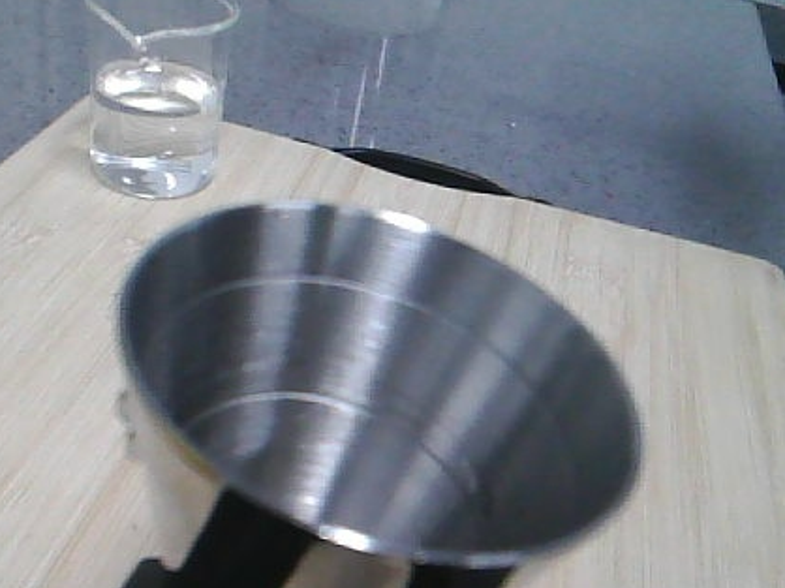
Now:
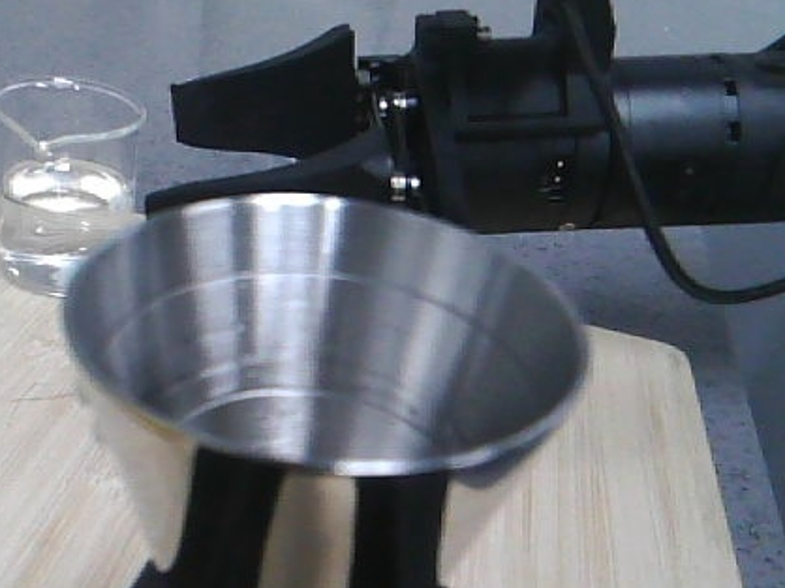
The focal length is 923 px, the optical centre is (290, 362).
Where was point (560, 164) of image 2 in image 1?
moved
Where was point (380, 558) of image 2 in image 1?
on the gripper
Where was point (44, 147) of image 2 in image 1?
[139, 41]
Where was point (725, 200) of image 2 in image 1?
moved
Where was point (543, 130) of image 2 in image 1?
moved
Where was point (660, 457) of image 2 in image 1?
[756, 369]
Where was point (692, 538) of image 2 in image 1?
out of view
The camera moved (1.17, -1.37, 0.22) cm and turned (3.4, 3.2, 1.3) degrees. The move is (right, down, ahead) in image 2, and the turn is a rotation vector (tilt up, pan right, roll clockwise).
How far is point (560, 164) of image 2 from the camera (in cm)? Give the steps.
Same point in image 1: it moved, so can't triangulate
Depth by eye ~ 29.0 cm
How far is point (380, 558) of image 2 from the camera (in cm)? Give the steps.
Same point in image 1: it moves with the camera, so can't triangulate
Depth by eye ~ 8.0 cm
